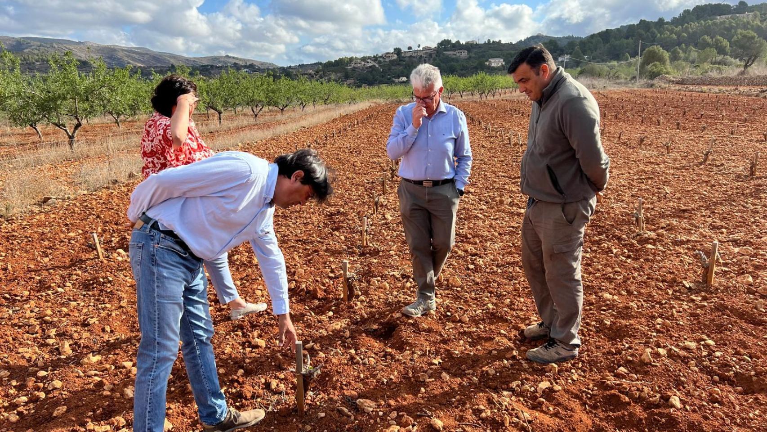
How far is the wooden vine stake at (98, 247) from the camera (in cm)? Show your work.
Opposite edges: (93, 232), (102, 259)
Real size ≈ 29.4 cm
Size in the image = √((102 − 93)² + (259 − 232)²) = 28 px
Focal length ≈ 410 px
Distance = focal length × real size / size in the image = 410 × 29.4 / 28 = 430.5 cm
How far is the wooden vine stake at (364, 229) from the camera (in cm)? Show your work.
Opposite edges: (364, 216), (364, 246)
Real size ≈ 34.5 cm
Size in the image = 246 − 216 = 30 px
Distance = focal length × real size / size in the image = 410 × 34.5 / 30 = 471.5 cm
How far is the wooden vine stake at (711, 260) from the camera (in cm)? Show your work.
Opposite edges: (716, 240), (708, 286)
Real size ≈ 36.8 cm
Size in the image = √((716 − 708)² + (286 − 240)²) = 47 px
Distance = focal length × real size / size in the image = 410 × 36.8 / 47 = 321.0 cm
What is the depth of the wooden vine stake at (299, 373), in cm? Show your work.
Opposite edges: (299, 341), (300, 415)
Real size ≈ 38.4 cm
Size in the image = √((300 − 299)² + (415 − 341)²) = 74 px
Distance = focal length × real size / size in the image = 410 × 38.4 / 74 = 212.8 cm
